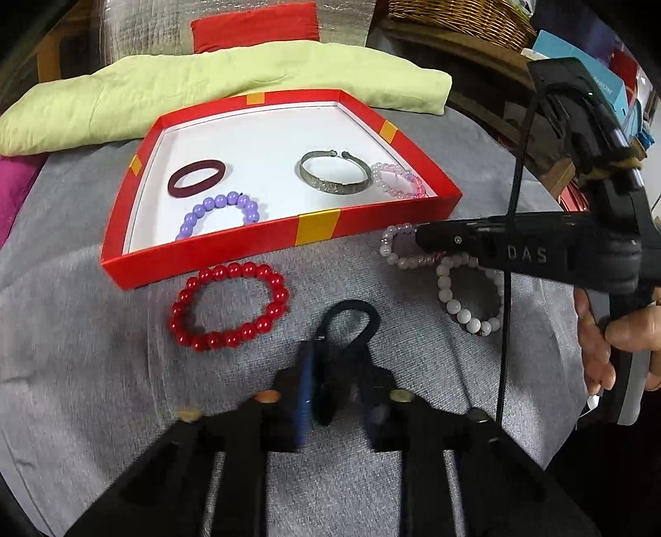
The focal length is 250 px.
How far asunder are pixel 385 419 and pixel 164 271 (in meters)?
0.143

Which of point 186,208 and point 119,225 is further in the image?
point 186,208

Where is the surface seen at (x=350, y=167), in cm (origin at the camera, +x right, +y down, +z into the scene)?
(1.8, -10.7, 21.7)

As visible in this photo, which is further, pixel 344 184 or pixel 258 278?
pixel 344 184

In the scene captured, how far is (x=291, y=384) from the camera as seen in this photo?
0.086m

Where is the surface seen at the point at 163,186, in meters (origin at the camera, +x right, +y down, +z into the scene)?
(-0.149, -0.087, 0.180)

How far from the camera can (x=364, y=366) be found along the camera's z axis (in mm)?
100

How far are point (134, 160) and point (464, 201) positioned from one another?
331 millimetres

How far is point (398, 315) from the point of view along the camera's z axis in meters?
0.146

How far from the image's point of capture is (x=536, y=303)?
0.558 ft

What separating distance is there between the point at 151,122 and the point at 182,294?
0.292m

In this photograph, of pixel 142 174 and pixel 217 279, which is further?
pixel 142 174

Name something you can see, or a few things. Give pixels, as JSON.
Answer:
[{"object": "red bead bracelet", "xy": [229, 306]}, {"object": "grey cloth", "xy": [103, 372]}]

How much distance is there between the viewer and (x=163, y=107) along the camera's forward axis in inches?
8.77

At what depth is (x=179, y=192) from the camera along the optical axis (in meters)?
0.171

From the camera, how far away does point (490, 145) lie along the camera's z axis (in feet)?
1.286

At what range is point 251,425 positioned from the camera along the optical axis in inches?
2.60

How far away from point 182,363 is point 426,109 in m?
0.550
